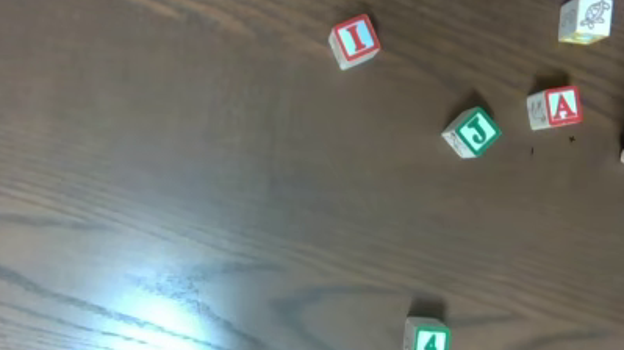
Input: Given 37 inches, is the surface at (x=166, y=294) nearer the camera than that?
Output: yes
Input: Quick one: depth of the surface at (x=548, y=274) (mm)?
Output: about 446 millimeters
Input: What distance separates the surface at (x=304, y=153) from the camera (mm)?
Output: about 430 millimeters
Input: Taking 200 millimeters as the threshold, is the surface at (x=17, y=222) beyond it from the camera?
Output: yes
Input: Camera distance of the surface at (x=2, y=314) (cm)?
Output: about 40.9 centimeters
